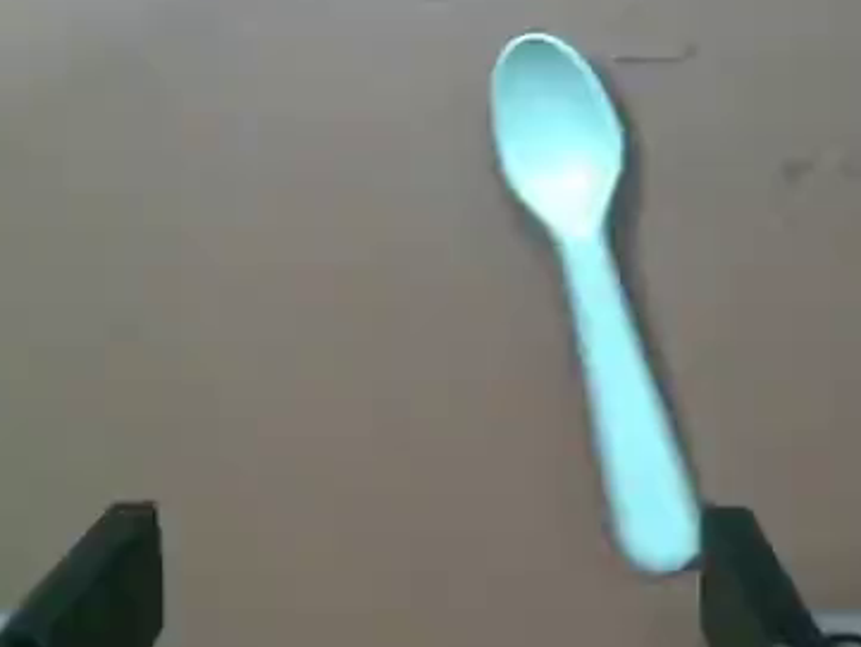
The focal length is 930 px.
The flat-lying spoon sits 12.6 cm from the gripper's fingertips.
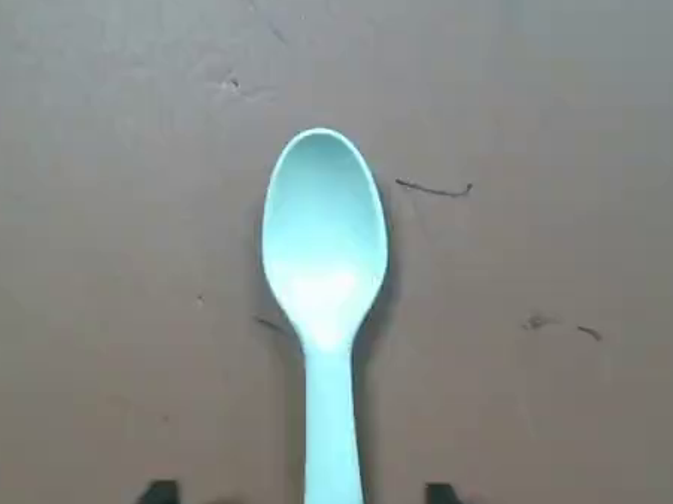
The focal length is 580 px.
The small pale spoon at (326, 258) sits 6.6 cm from the gripper's fingertips.
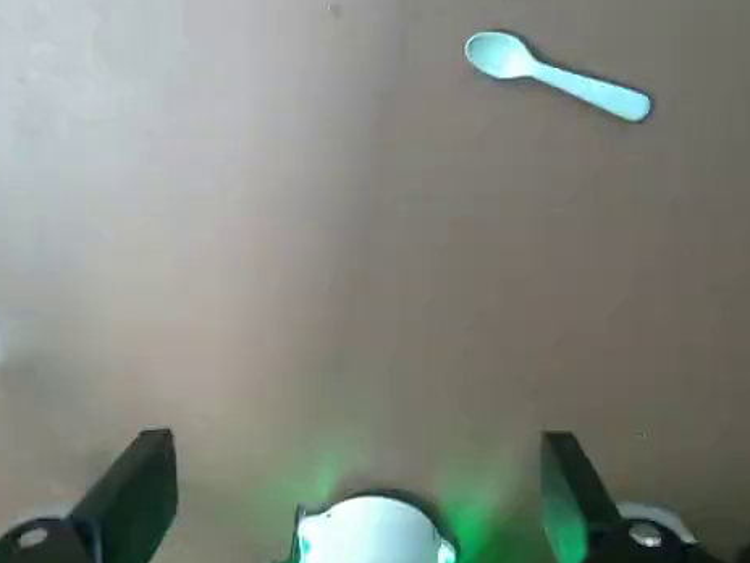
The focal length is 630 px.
The spoon sits 40.9 cm from the gripper's fingertips.
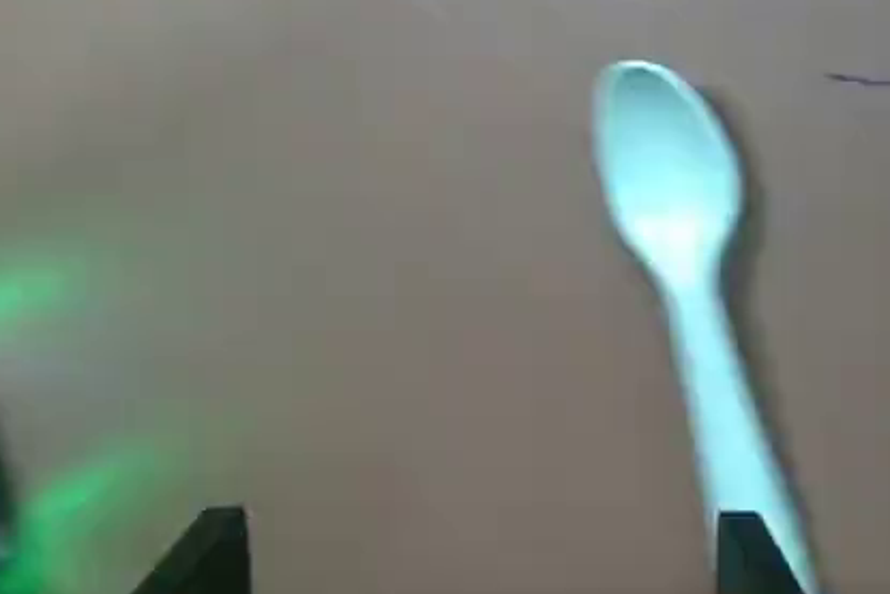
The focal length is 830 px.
The pale spoon at (680, 249) sits 8.5 cm from the gripper's fingertips.
